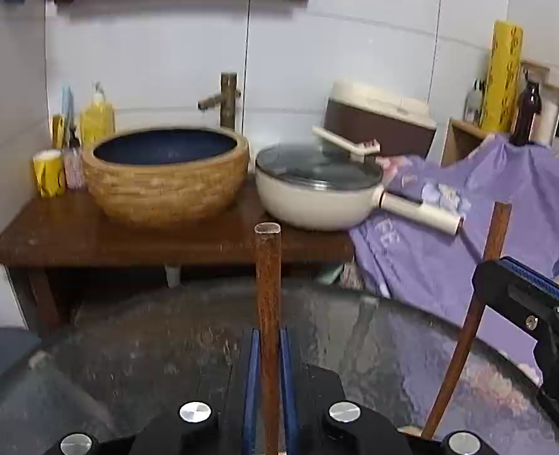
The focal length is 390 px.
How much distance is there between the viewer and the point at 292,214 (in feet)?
2.602

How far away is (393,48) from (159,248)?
0.905 metres

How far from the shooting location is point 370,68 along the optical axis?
109.3 cm

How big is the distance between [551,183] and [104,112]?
3.892ft

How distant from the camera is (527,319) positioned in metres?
0.117

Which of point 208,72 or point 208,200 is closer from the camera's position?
point 208,200

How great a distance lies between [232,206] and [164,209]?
206 millimetres

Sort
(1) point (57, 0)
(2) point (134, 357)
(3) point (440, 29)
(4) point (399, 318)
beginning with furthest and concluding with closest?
(3) point (440, 29)
(1) point (57, 0)
(4) point (399, 318)
(2) point (134, 357)

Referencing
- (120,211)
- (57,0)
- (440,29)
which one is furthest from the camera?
(440,29)

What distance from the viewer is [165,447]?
0.199 ft

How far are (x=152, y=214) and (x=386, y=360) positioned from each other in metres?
0.511

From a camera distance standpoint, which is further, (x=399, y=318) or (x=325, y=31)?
(x=325, y=31)

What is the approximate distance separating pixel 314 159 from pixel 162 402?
2.015ft

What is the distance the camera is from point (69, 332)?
49.6 cm

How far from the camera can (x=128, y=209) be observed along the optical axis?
2.403ft

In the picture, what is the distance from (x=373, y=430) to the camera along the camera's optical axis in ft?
0.217

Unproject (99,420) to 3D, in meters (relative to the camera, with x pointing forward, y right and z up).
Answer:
(0.374, -0.209, -0.224)

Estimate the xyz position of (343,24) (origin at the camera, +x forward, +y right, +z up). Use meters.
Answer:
(1.017, 0.189, 0.598)

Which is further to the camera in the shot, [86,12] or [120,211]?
[86,12]

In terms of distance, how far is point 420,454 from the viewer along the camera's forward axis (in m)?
0.064

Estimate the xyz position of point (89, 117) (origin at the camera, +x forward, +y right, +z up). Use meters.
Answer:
(0.944, -0.520, 0.305)

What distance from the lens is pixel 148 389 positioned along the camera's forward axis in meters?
0.430

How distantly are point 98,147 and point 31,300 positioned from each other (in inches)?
17.12
